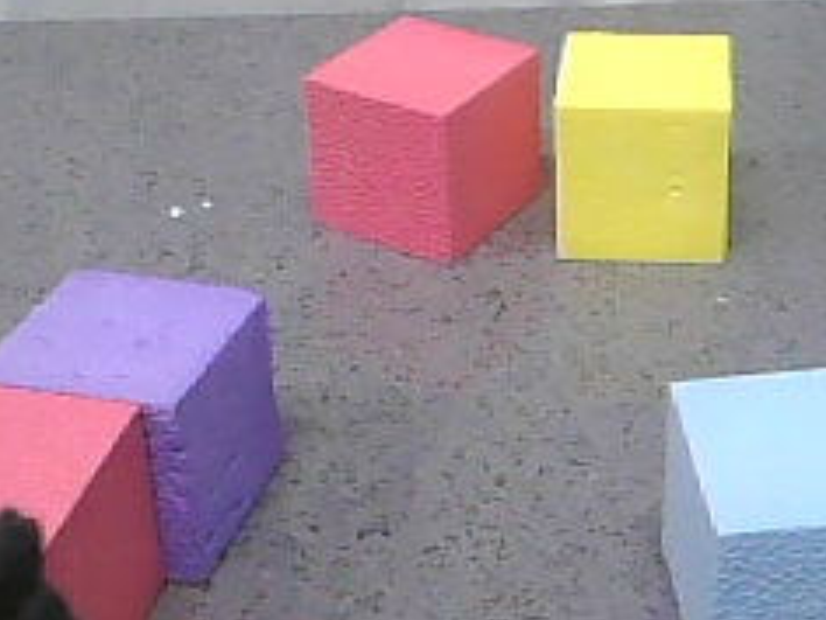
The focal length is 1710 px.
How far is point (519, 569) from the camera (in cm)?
47.1
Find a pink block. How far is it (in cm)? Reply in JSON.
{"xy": [425, 113], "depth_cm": 57.7}
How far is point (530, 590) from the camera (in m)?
0.464
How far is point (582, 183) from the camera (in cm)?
59.1
